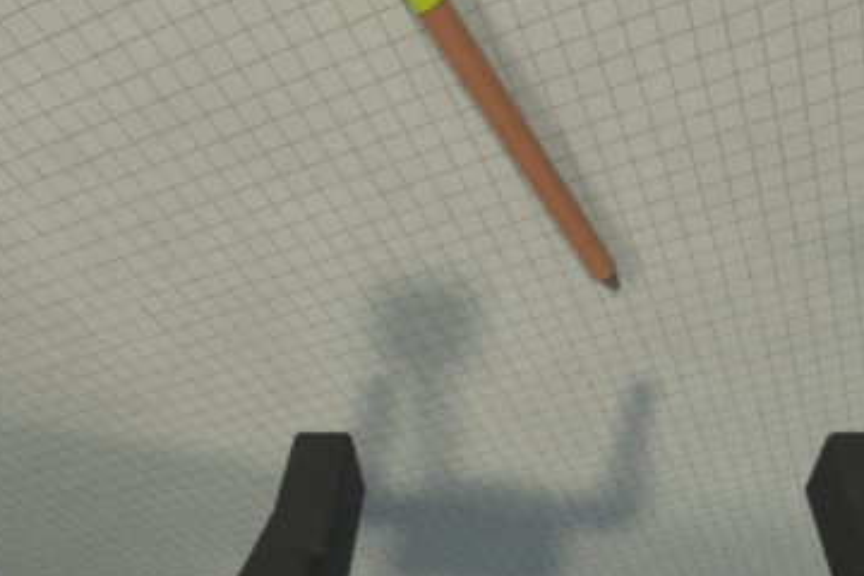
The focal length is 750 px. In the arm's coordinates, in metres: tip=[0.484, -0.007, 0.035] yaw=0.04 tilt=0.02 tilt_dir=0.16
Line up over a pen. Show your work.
Pen: at (502, 111)
Where the gripper would land: (559, 143)
Error right in the image ≈ -0.016 m
Error up in the image ≈ 0.016 m
Image right, in the arm's axes = (cos(yaw), sin(yaw)) = (cos(0.04), sin(0.04)) = (0.999, 0.040)
Image up, in the arm's axes = (-sin(yaw), cos(yaw)) = (-0.040, 0.999)
Move = error right × image right + error up × image up = -0.016 × (0.999, 0.040) + 0.016 × (-0.040, 0.999) = (-0.017, 0.015) m
Target = tip + move = (0.484, -0.007) + (-0.017, 0.015) = (0.467, 0.008) m
Length of the move = √((-0.017)² + 0.015²) = 0.023 m
Lined up before the move (within 0.02 m)? 0.023 ≥ 0.02, so no
